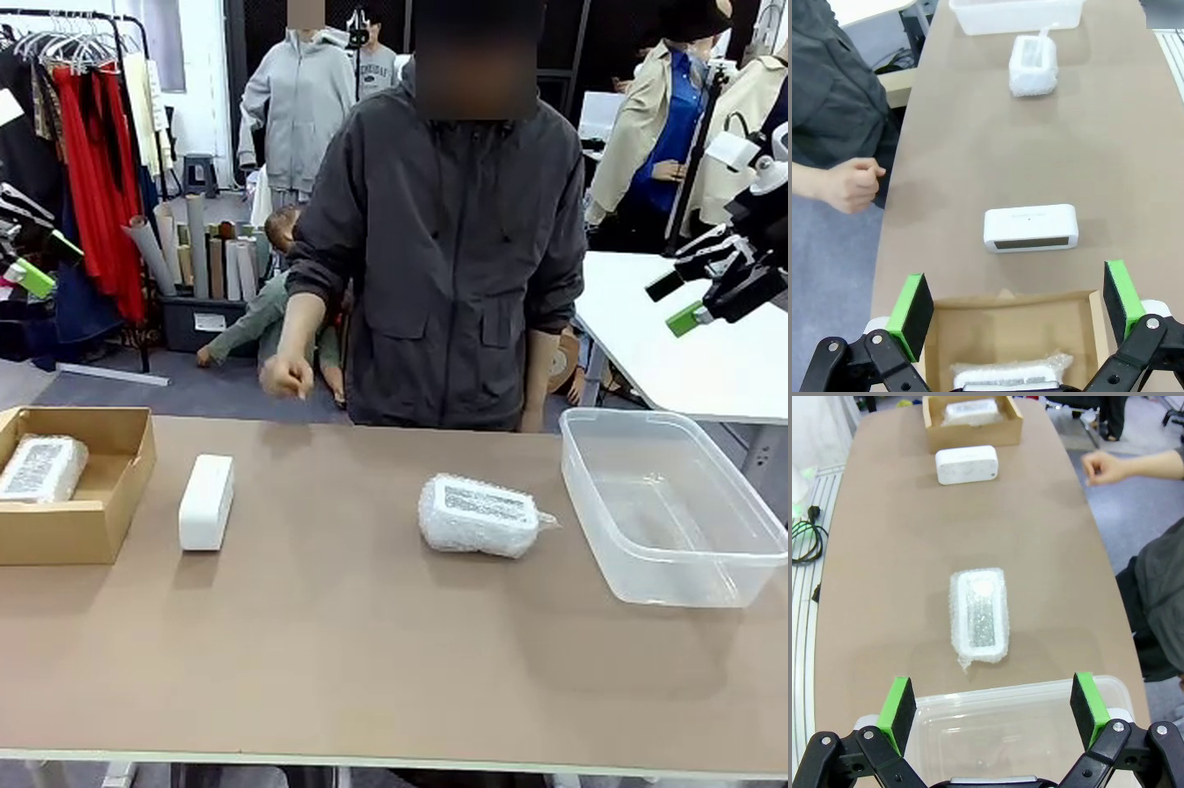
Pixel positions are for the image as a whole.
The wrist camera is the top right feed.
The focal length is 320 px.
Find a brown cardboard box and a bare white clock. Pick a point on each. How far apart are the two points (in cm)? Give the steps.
Brown cardboard box: pixel (953, 332), depth ≈ 45.6 cm
Bare white clock: pixel (1029, 228), depth ≈ 44.2 cm
Difference across the image ≈ 20.4 cm
Depth difference = 45.6 − 44.2 = 1.4 cm
Straight-line distance = √(difference across the image² + depth difference²) = √(20.4² + 1.4²) = 20.4 cm
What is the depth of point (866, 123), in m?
0.713
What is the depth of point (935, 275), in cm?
50.1
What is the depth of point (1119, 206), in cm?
51.6
